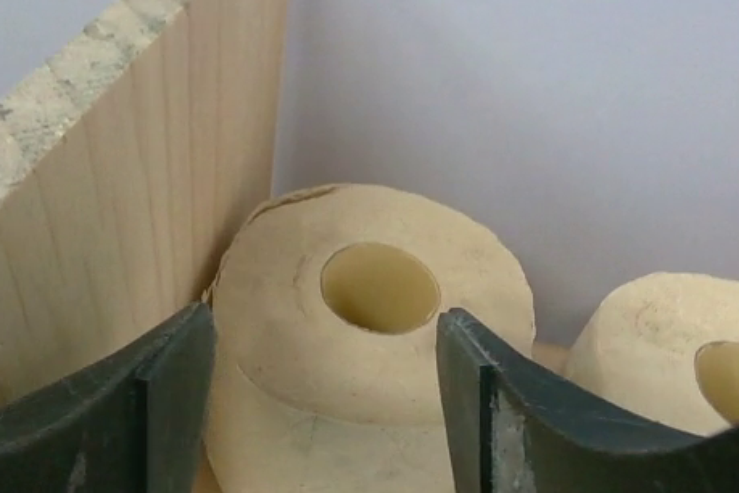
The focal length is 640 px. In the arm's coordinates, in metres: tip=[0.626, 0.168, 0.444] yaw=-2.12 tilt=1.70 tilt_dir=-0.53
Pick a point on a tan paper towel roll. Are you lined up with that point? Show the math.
Tan paper towel roll: at (326, 432)
Where the gripper would land if it went straight down: (313, 441)
Error right in the picture ≈ 0.003 m
Error up in the picture ≈ -0.001 m
Picture right, in the arm's axes = (cos(yaw), sin(yaw)) = (cos(-2.12), sin(-2.12)) = (-0.522, -0.853)
Picture up, in the arm's axes = (-sin(yaw), cos(yaw)) = (0.853, -0.522)
Move = error right · picture right + error up · picture up = 0.003 · (-0.522, -0.853) + (-0.001) · (0.853, -0.522) = (-0.002, -0.002) m
New position = tip + move = (0.626, 0.168) + (-0.002, -0.002) = (0.624, 0.166) m
Distance to move = √((-0.002)² + (-0.002)²) = 0.003 m
Lined up (within 0.02 m)? 0.003 < 0.02, so yes
